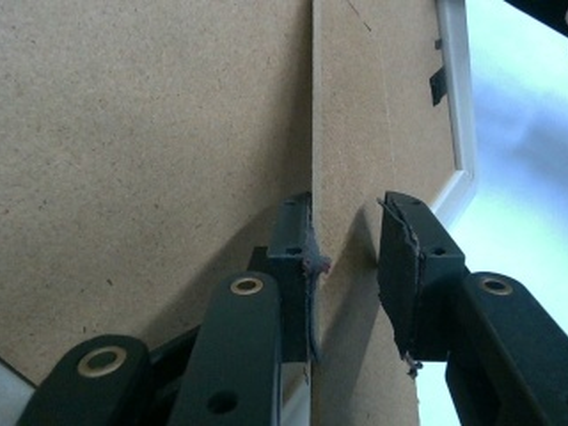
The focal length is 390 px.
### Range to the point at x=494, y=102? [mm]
Maybe 313 mm.

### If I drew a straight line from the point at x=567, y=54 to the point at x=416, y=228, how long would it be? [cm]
I'd say 43.2 cm.

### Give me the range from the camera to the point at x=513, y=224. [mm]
I'd estimate 247 mm.

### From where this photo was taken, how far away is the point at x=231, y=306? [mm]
About 66 mm.

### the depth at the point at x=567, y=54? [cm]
Somewhere near 37.9 cm.

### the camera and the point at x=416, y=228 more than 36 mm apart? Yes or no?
Yes

